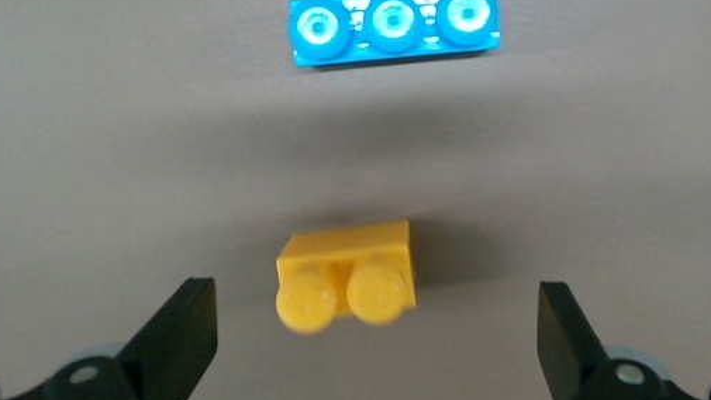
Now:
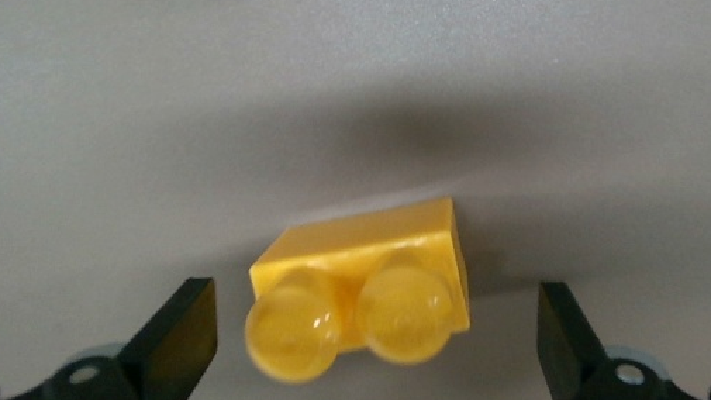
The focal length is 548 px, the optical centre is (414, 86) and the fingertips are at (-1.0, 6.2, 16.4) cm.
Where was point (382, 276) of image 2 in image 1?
[364, 270]
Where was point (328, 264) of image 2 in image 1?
[330, 259]
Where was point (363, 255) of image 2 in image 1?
[352, 255]
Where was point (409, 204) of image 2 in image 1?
[381, 223]
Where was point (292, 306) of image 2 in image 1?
[306, 285]
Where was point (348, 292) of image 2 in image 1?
[342, 278]
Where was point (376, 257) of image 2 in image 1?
[361, 256]
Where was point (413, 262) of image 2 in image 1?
[383, 261]
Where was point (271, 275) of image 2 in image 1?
[291, 265]
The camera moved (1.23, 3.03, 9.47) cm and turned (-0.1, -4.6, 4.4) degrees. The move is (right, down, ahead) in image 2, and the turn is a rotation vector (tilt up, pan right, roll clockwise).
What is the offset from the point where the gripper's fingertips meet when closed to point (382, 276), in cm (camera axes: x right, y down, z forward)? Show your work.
Match in image 1: (364, 270)
Lens distortion: small
Without the rotation = (364, 270) rotated by (0.1, 4.6, -4.4) degrees = (422, 270)
Disparity in x = 422 - 382 = 40 px
Pixels from centre = 422 - 414 = 8 px
Depth = (focal length * move right - pixels from centre * move ahead) / disparity = (548 * 1.23 - 8 * 9.47) / 40 = (674.04 - 75.76) / 40 = 598.28 / 40 = 15.0 cm
Right of the camera = (x - centre x) * depth / focal length = (382 - 414) * 15.0 / 548 = -0.9 cm
Down from the camera = (y - centre y) * depth / focal length = (276 - 86) * 15.0 / 548 = 5.2 cm
From the fingertips = (right, down, depth) - fingertips = (-0.9, 5.2, 15.0) - (-1.0, 6.2, 16.4) = (0.1, -1.0, -1.4) cm
Would the fingertips close on that exact spot? maybe
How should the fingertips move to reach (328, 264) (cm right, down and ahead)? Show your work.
Match in image 1: (330, 259)
Lens distortion: small
Without the rotation = (330, 259) rotated by (0.1, 4.6, -4.4) degrees = (388, 261)
Disparity in x = 388 - 328 = 60 px
Pixels from centre = 388 - 414 = -26 px
Depth = (focal length * move right - pixels from centre * move ahead) / disparity = (548 * 1.23 - (-26) * 9.47) / 60 = (674.04 - (-246.22)) / 60 = 920.26 / 60 = 15.3 cm
Right of the camera = (x - centre x) * depth / focal length = (328 - 414) * 15.3 / 548 = -2.4 cm
Down from the camera = (y - centre y) * depth / focal length = (264 - 86) * 15.3 / 548 = 5.0 cm
From the fingertips = (right, down, depth) - fingertips = (-2.4, 5.0, 15.3) - (-1.0, 6.2, 16.4) = (-1.4, -1.2, -1.1) cm
Would the fingertips close on that exact spot? maybe
